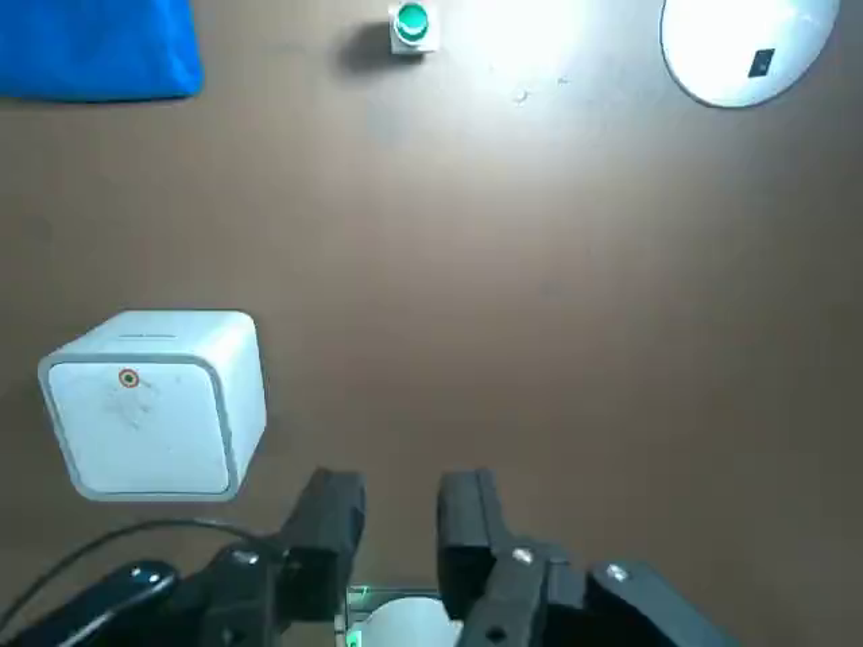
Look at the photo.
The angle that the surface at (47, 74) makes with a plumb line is 74 degrees.
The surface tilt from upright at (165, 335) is 4 degrees.
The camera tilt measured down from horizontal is 67 degrees.
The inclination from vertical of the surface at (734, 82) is 86 degrees.
